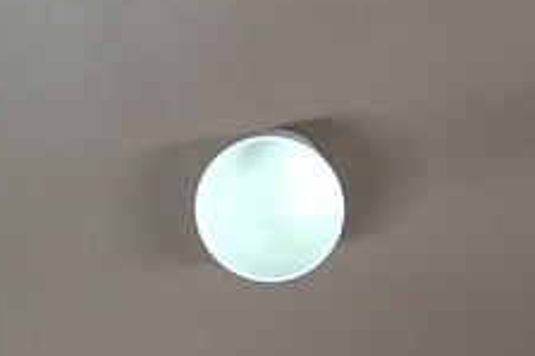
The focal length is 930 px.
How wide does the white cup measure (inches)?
Approx. 3.0 inches

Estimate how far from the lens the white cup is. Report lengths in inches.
Approx. 18.8 inches

